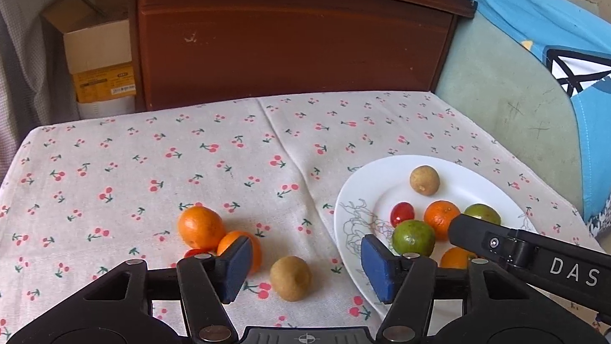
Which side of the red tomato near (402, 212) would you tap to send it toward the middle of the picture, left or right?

Right

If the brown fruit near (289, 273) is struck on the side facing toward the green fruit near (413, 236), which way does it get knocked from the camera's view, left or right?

Left

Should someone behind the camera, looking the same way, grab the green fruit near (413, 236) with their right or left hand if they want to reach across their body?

Left

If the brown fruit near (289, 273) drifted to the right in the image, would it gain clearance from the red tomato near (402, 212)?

No

